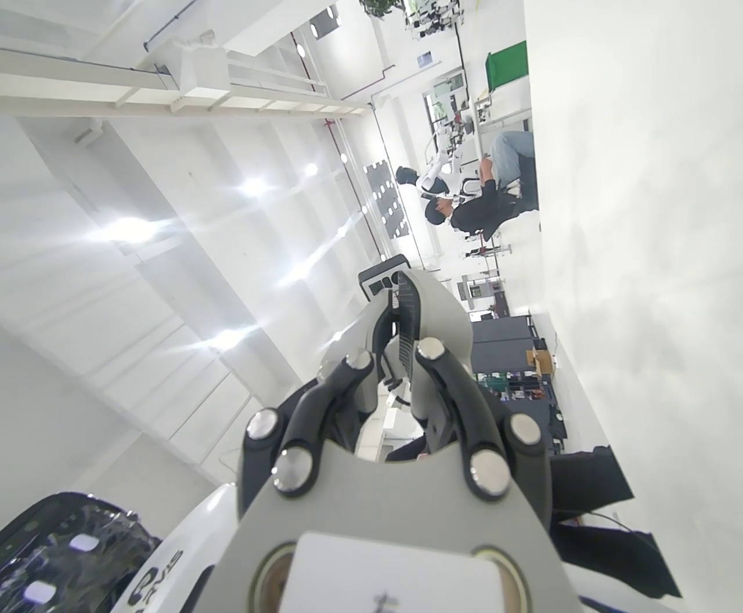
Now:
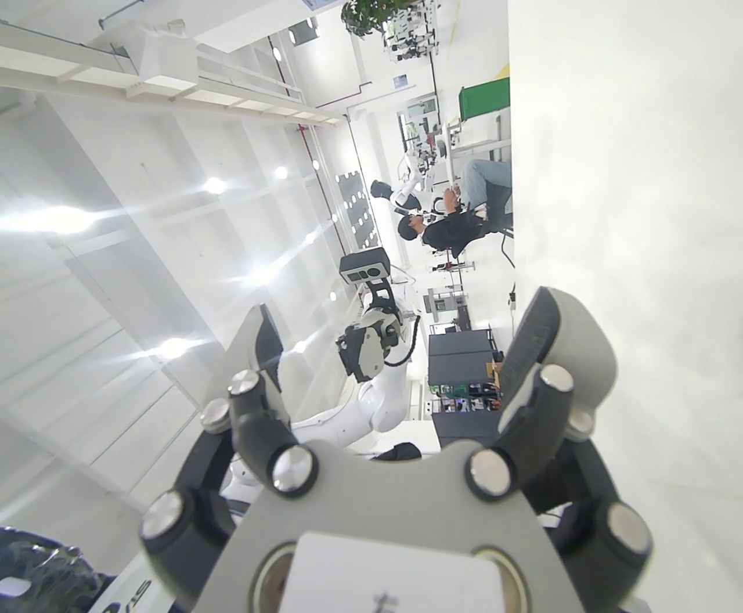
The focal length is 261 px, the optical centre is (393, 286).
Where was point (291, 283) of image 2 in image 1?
[326, 276]
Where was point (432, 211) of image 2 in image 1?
[460, 193]
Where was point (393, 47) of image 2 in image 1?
[416, 24]
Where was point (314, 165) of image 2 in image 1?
[342, 159]
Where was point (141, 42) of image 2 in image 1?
[179, 58]
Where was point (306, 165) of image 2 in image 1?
[335, 159]
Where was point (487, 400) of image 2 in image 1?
[528, 389]
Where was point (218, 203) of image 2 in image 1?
[257, 204]
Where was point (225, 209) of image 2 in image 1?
[263, 209]
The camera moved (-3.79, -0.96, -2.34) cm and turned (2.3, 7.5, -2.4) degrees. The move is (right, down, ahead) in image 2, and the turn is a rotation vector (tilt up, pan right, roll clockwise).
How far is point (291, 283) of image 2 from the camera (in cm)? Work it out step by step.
In image 1: (326, 276)
Lens distortion: small
Corrected for the turn = (326, 276) rotated by (-2.3, -7.5, 2.4) degrees = (288, 283)
Shift in x = 288 - 291 = -3 px, too small to triangulate
Depth by eye ≈ 628.7 cm
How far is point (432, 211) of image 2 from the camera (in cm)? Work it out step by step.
In image 1: (460, 193)
Lens distortion: small
Corrected for the turn = (460, 193) rotated by (-2.3, -7.5, 2.4) degrees = (427, 209)
Shift in x = 427 - 432 = -5 px, too small to triangulate
Depth by eye ≈ 274.6 cm
